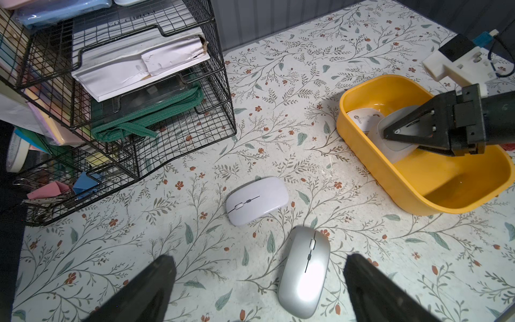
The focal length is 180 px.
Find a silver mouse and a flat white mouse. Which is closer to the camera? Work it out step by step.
Silver mouse: pixel (305, 270), depth ≈ 25.4 cm
Flat white mouse: pixel (256, 200), depth ≈ 30.2 cm
Comparison: 25.4 < 30.2
Answer: silver mouse
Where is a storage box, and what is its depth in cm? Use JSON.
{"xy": [418, 194], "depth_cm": 24.7}
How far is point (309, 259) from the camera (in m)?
0.260
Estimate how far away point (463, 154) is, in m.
0.239
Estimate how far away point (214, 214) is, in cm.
32.3
